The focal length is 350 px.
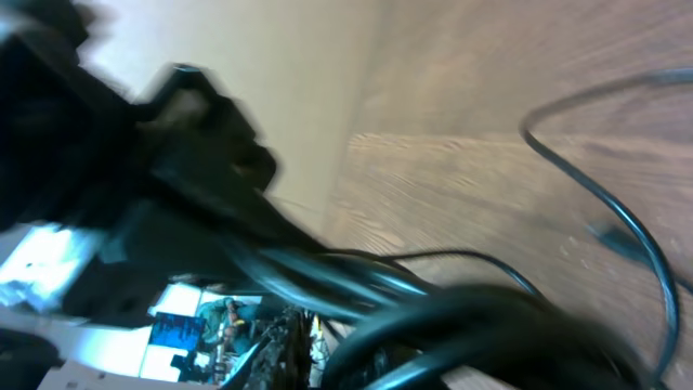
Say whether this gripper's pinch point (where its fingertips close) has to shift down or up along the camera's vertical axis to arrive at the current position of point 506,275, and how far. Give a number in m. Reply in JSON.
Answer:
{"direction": "down", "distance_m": 0.041}

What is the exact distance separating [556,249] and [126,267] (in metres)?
0.30

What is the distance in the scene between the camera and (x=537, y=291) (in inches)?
11.27

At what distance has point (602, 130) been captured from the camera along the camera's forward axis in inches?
10.78

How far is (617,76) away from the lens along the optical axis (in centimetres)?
27.5

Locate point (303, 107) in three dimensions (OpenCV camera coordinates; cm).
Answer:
(-10.2, -21.7, 89.5)

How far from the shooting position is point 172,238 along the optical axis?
0.11m

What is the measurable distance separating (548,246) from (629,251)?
0.203 feet

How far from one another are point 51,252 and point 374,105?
2.503ft

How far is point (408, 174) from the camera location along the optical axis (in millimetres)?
558

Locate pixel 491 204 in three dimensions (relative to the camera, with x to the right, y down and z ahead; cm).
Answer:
(15.3, 1.1, 36.6)

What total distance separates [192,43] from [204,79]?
803mm

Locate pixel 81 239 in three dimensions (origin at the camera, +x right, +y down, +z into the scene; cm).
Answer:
(-8.1, 1.4, 10.8)

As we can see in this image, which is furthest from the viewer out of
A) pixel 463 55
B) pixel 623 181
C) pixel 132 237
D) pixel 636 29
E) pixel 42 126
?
pixel 463 55

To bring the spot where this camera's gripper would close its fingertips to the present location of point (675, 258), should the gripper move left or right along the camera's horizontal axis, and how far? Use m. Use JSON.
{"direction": "right", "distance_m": 0.198}

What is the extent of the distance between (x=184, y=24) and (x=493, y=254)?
0.83m

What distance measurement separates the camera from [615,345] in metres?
0.23

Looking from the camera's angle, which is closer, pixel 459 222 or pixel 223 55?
pixel 459 222

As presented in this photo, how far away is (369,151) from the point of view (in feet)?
2.48

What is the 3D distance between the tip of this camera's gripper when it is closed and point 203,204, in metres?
0.06

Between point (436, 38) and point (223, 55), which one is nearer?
point (436, 38)

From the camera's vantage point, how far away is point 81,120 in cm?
9.2

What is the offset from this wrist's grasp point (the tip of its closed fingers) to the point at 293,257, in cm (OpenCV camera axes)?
(-1.5, -1.5, 1.5)

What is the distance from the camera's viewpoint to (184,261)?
4.20 inches

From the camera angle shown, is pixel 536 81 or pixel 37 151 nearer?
pixel 37 151

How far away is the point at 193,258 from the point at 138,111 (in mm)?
58

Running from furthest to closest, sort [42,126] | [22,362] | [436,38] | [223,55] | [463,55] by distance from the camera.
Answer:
[223,55] > [436,38] > [463,55] > [22,362] > [42,126]
